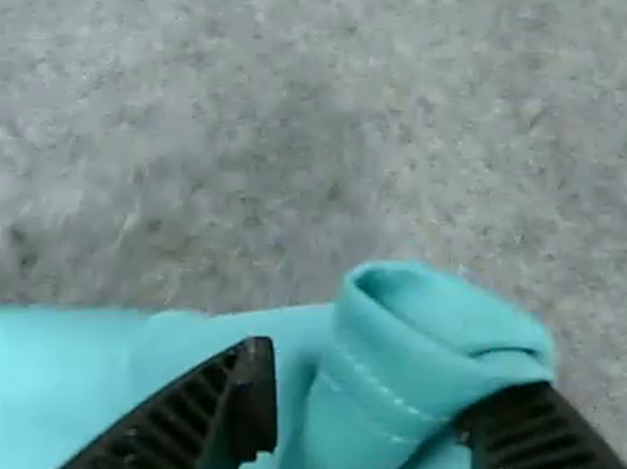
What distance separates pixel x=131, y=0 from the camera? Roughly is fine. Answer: 33 cm
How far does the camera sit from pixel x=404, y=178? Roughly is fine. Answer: 32 cm
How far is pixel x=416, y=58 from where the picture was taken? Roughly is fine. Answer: 35 cm
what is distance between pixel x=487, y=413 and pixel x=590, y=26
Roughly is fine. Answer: 31 cm
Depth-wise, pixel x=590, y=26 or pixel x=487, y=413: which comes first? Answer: pixel x=487, y=413
